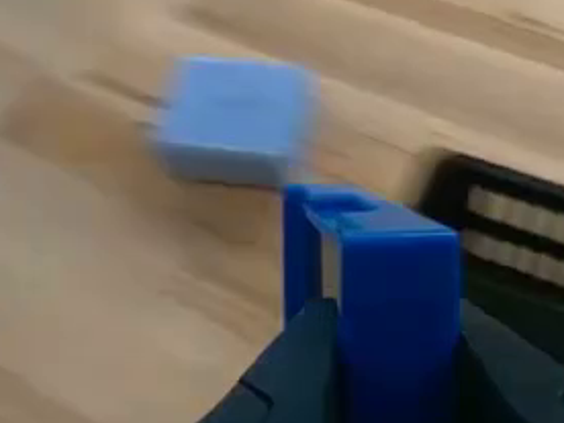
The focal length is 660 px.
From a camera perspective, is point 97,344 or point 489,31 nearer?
point 97,344

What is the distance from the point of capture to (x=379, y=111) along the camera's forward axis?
0.917ft

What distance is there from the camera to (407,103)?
0.916ft

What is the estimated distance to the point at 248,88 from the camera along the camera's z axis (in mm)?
264

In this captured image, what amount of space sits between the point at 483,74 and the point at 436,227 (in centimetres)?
21.0

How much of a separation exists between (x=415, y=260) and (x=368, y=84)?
212 mm

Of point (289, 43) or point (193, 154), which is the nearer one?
point (193, 154)

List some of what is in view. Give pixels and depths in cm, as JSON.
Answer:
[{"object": "blue block", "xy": [381, 332], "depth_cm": 8.5}]

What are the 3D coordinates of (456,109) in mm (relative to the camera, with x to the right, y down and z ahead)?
(74, -43, 273)

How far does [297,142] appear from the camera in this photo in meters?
0.256

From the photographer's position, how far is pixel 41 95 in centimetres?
31.6

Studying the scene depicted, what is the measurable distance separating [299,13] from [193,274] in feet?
0.444

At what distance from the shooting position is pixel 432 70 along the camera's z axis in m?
0.284

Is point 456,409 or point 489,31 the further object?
point 489,31

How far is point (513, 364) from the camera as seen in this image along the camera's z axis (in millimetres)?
78

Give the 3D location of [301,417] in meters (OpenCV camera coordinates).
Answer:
(0.002, 0.021, 0.066)

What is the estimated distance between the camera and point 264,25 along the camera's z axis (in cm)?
31.2

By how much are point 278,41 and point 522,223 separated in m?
0.151
